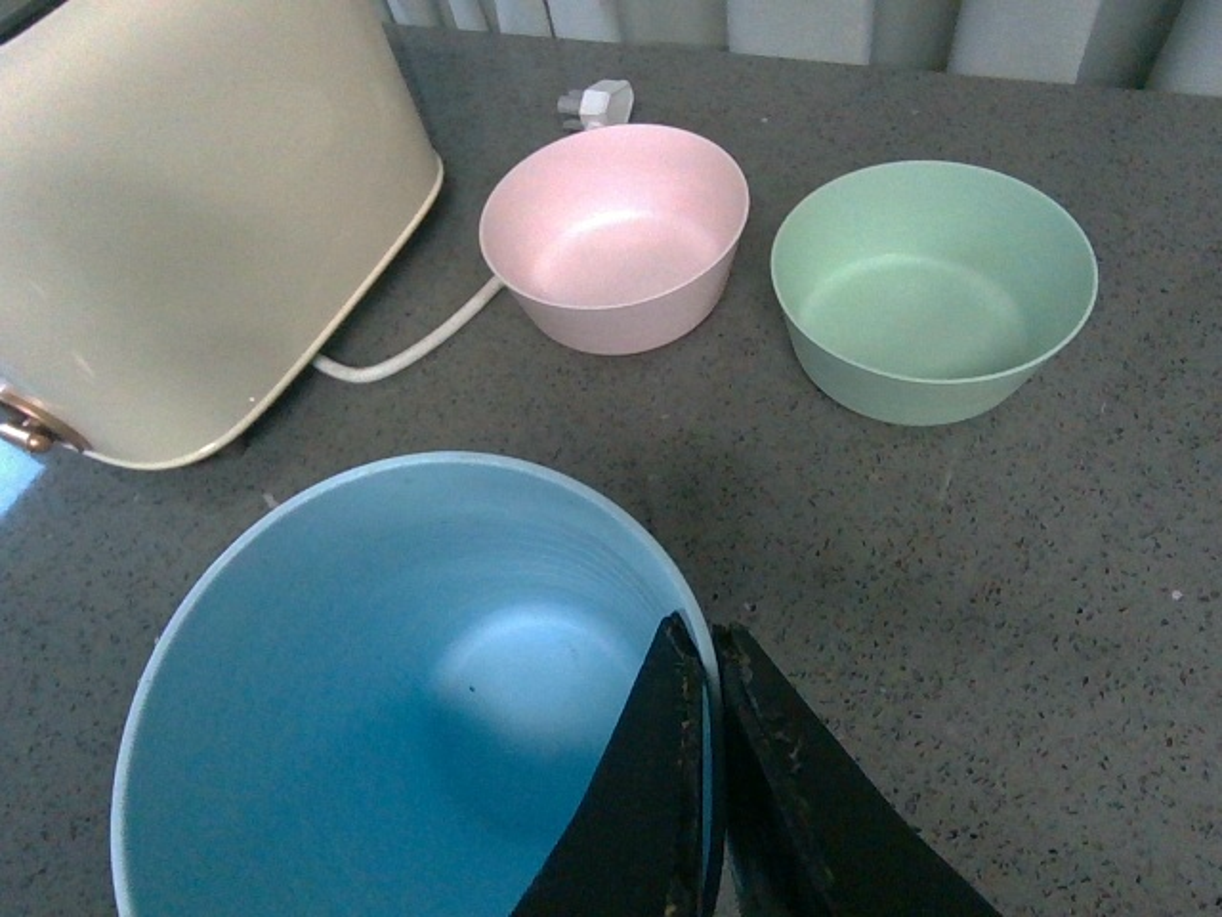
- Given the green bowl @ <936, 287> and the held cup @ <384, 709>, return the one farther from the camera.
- the green bowl
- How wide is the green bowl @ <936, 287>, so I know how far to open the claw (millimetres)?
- 117 mm
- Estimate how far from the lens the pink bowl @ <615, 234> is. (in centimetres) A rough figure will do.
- 38 cm
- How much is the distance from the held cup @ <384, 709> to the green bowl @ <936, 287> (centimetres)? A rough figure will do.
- 29 cm
